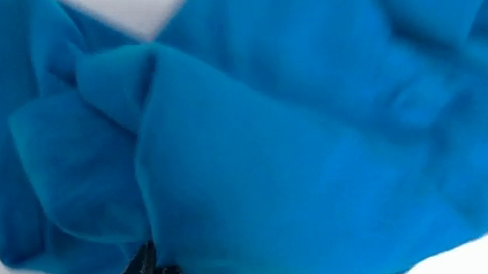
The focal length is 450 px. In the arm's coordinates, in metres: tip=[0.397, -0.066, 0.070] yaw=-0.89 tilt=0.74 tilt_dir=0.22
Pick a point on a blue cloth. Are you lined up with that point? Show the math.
Blue cloth: pixel (331, 121)
Going straight down, the gripper lands at: (126, 226)
Gap right in the picture ≈ 0.104 m
Gap up in the picture ≈ 0.041 m
Picture right, in the arm's axes = (cos(yaw), sin(yaw)) = (cos(-0.89), sin(-0.89)) = (0.629, -0.777)
Picture up, in the arm's axes = (-sin(yaw), cos(yaw)) = (0.777, 0.629)
Move = gap right × picture right + gap up × picture up = 0.104 × (0.629, -0.777) + 0.041 × (0.777, 0.629) = (0.097, -0.055) m
Goal = tip + move = (0.397, -0.066) + (0.097, -0.055) = (0.494, -0.121) m
Distance to move = √(0.097² + (-0.055)²) = 0.112 m
Lined up (within 0.02 m)? 0.112 ≥ 0.02, so no
